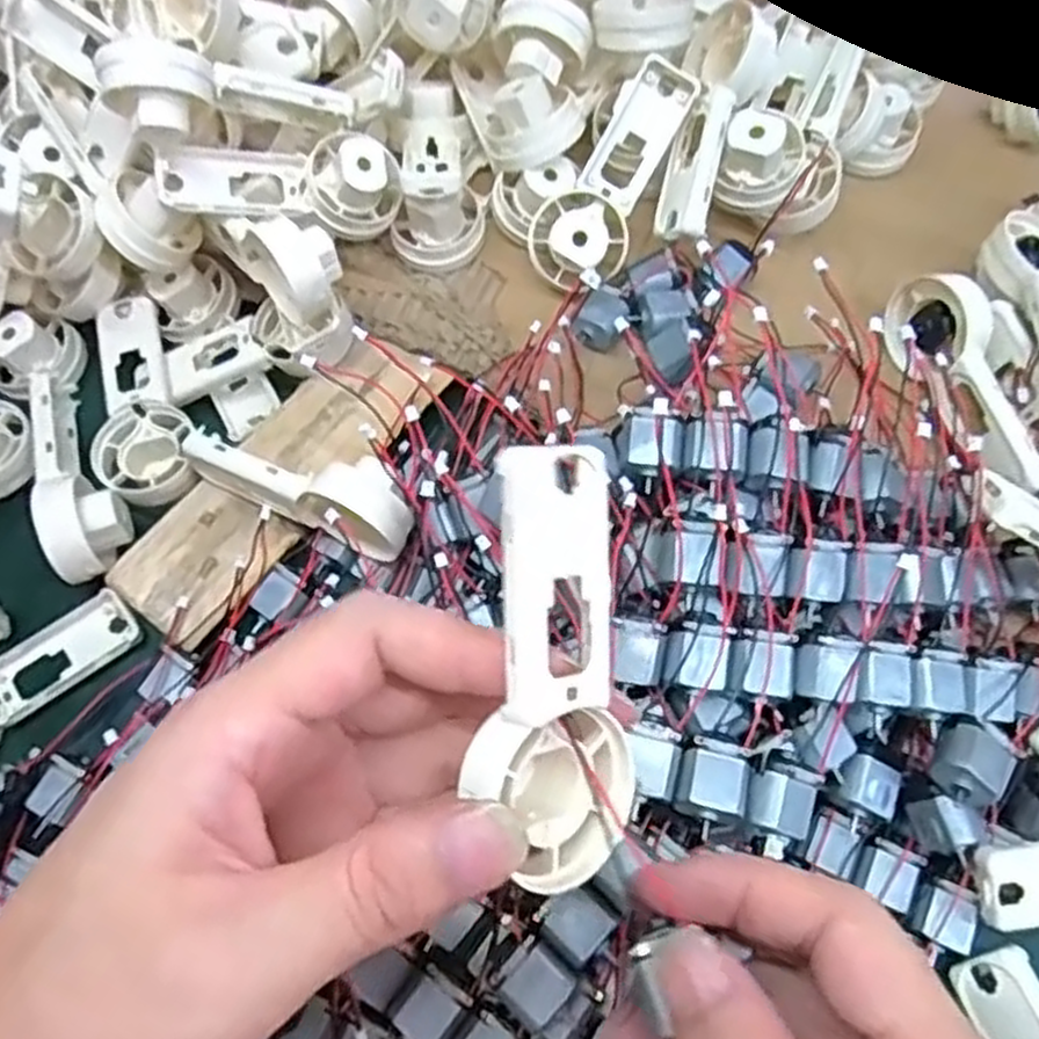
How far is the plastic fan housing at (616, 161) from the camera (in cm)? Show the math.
Edges: (685, 72), (551, 287)
Physical size ≈ 10.1 cm
Apparent size = √((685 - 551)² + (287 - 72)²) = 253 px
Focal length ≈ 900 px
Distance from the camera = focal length · physical size / apparent size = 900 · 10.1 / 253 = 35.9 cm
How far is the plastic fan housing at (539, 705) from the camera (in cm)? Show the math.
Edges: (548, 444), (548, 895)
Physical size ≈ 9.8 cm
Apparent size = 895 - 444 = 451 px
Distance from the camera = focal length · physical size / apparent size = 900 · 9.8 / 451 = 19.6 cm
